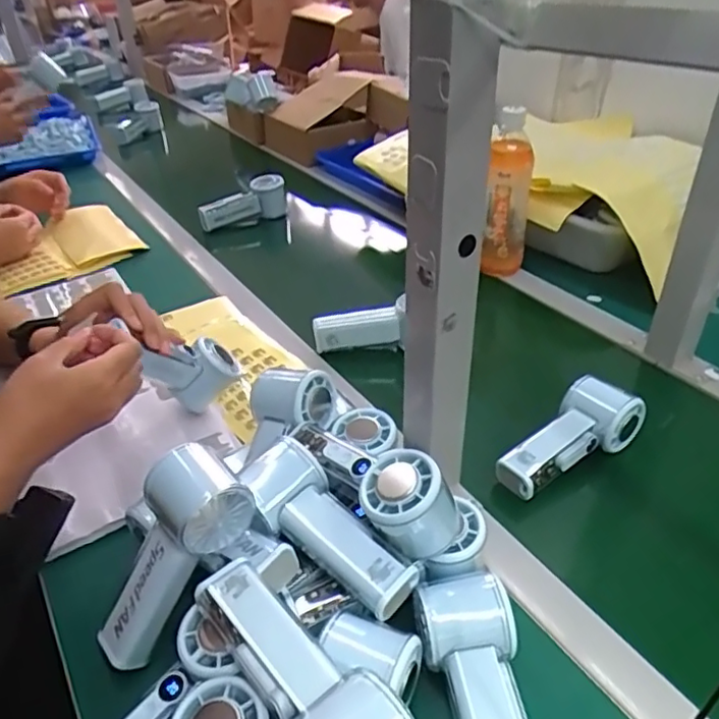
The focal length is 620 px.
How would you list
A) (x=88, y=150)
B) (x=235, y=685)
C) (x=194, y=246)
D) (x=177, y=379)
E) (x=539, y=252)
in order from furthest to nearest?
(x=88, y=150), (x=194, y=246), (x=539, y=252), (x=177, y=379), (x=235, y=685)

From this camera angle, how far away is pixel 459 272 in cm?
42.0

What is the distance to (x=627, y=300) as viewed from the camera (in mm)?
904

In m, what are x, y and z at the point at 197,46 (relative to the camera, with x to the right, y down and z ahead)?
(-0.590, -1.138, 2.249)

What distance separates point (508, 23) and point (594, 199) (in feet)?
1.88

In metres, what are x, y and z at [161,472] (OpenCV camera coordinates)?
(-0.134, 0.076, 0.420)

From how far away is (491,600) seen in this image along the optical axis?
0.41 metres

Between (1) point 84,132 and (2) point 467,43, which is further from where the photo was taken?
(1) point 84,132

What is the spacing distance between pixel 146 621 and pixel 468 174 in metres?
0.36

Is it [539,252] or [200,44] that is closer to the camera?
[539,252]

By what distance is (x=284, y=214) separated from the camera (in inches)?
44.04

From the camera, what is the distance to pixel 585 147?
102.9 cm

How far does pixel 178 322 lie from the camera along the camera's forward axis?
2.707 ft

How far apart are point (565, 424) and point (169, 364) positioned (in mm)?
381

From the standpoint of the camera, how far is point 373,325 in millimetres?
735

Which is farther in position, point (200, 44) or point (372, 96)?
point (200, 44)

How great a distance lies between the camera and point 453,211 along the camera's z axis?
1.274ft

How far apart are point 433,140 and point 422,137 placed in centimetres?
1.2

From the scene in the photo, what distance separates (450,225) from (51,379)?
11.50 inches

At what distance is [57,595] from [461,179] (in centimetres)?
47.4

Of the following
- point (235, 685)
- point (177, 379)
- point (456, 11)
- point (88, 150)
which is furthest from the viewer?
point (88, 150)

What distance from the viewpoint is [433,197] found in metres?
0.39

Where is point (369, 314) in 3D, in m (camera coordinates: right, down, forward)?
(0.012, -0.054, 0.737)
